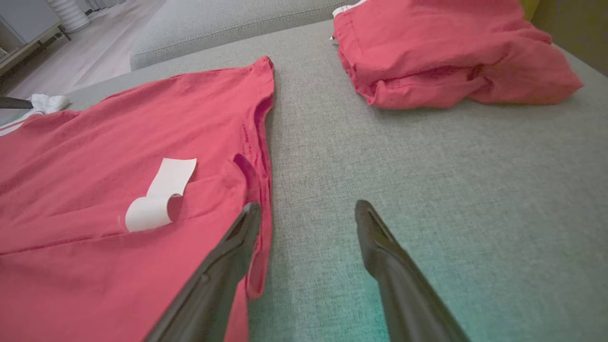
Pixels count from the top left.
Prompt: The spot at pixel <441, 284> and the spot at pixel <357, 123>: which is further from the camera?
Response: The spot at pixel <357, 123>

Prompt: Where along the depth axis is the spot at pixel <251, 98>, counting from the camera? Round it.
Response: 0.20 m

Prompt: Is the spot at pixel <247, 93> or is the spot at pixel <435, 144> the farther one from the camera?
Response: The spot at pixel <247, 93>

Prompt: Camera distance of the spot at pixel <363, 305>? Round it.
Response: 0.11 m

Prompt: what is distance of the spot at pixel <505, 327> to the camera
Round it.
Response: 0.10 m

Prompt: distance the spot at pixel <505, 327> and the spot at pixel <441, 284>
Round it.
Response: 0.03 m

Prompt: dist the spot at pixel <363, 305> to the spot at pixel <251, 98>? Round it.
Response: 0.17 m

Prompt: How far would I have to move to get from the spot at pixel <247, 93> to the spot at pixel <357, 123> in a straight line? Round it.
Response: 0.10 m

